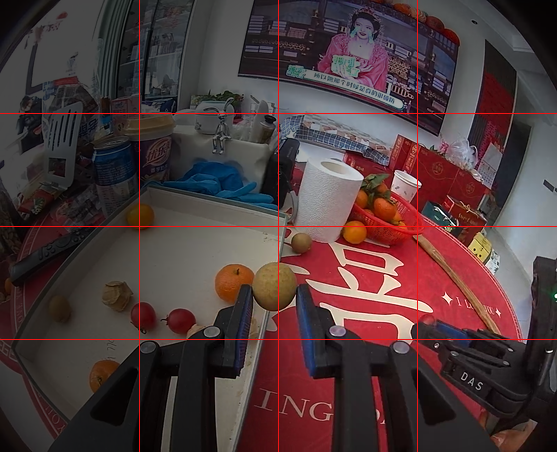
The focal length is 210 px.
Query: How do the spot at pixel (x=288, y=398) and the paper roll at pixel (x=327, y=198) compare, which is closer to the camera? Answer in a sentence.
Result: The nearer one is the spot at pixel (x=288, y=398).
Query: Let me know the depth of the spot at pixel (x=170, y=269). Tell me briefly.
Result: 206 millimetres.
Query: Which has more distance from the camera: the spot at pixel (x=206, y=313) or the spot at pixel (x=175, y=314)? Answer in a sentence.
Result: The farther one is the spot at pixel (x=206, y=313).
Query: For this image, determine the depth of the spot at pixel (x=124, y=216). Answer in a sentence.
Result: It's 227 millimetres away.
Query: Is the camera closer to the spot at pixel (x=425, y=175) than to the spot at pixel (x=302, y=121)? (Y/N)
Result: Y
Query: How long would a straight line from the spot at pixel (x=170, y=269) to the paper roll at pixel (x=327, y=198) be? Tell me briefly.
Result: About 199 millimetres apart.
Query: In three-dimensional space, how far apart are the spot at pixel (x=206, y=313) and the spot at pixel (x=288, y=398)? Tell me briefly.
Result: About 103 millimetres, straight-line.
